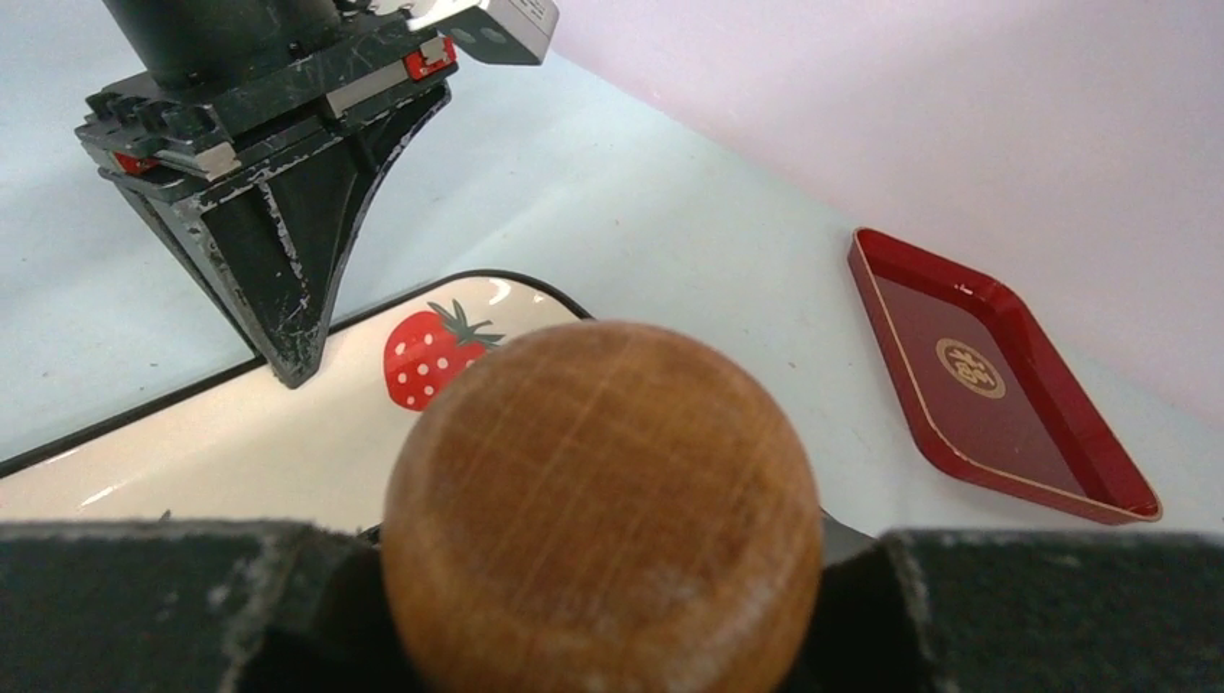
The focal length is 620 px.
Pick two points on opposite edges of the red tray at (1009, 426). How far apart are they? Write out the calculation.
Physical size ≈ 24.6 cm
Edges: (871, 230), (1065, 512)
Apparent size = √((1065 - 871)² + (512 - 230)²) = 342 px
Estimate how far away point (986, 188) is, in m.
0.505
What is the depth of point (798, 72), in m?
0.511
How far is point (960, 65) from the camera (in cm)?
46.6
